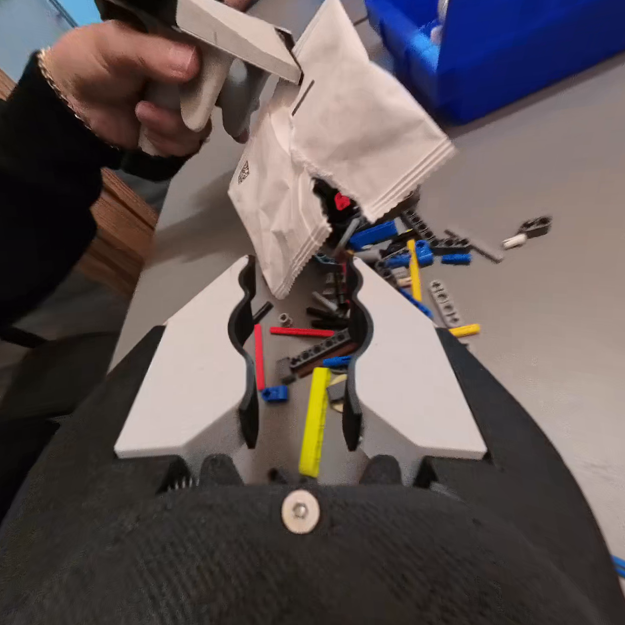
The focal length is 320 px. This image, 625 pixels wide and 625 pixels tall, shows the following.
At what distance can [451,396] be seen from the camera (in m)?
0.075

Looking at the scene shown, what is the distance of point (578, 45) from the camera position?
205 millimetres

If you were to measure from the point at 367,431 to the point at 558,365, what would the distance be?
0.413ft

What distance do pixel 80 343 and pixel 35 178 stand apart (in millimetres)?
220

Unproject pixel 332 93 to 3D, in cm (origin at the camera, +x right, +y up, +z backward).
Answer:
(0.8, 8.8, -12.2)

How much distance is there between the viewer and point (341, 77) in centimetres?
11.9

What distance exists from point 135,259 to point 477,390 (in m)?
0.820

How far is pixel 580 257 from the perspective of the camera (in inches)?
6.62

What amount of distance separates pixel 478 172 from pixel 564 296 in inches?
4.08

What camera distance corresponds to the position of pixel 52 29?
2618 mm

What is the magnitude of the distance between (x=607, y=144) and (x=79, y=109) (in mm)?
326

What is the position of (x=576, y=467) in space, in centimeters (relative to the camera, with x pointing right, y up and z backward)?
(10.2, -5.9, -13.5)

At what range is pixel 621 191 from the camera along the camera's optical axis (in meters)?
0.175

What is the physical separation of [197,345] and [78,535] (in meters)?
0.043

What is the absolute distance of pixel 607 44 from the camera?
208mm

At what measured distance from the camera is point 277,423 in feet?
0.630

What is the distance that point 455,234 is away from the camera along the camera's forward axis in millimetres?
199

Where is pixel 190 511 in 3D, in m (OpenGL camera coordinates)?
(-0.019, -0.030, -0.051)
